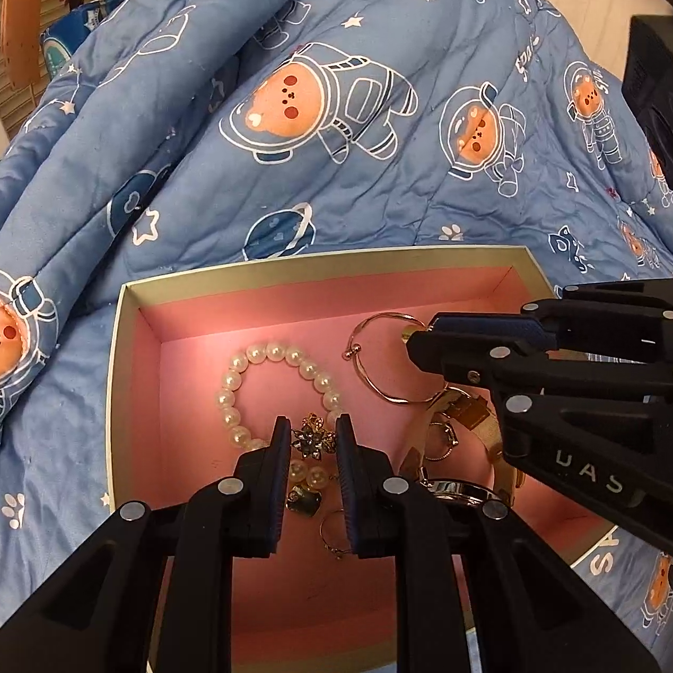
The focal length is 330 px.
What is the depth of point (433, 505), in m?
0.07
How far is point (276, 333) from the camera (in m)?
0.16
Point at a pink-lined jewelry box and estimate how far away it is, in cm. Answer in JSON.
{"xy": [146, 313], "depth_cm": 13.1}
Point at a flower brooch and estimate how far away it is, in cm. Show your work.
Position in the image: (313, 440)
Edges: (301, 425), (326, 453)
Span in pixels = √((326 - 301)² + (453 - 425)²) = 38 px
Actual span ≈ 1.6 cm
Depth = focal length · actual span / span in pixels = 330 · 1.6 / 38 = 13.9 cm
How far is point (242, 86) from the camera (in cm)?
16.8
